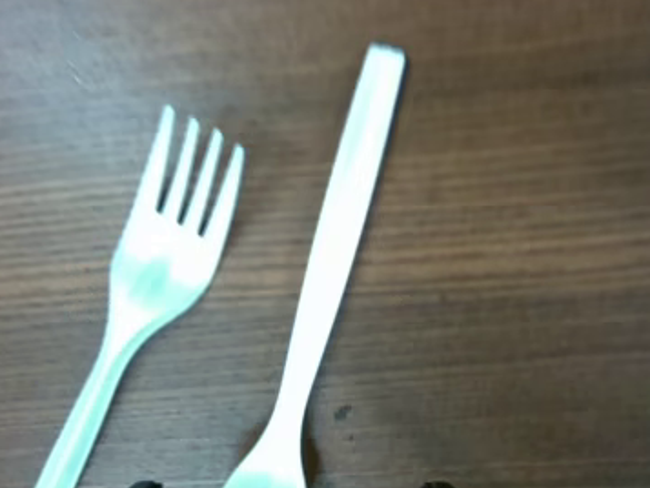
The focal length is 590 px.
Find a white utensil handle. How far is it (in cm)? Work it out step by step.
Pixel: (375, 93)
Edges: (284, 432), (389, 47)
Span in the image = √((389 − 284)² + (432 − 47)²) = 399 px
Actual span ≈ 10.3 cm
Distance = focal length × actual span / span in the image = 590 × 10.3 / 399 = 15.2 cm
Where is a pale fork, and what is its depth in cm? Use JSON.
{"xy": [164, 261], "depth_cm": 16.0}
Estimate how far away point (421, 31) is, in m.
0.140
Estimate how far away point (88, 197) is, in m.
0.162
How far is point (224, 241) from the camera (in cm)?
16.0
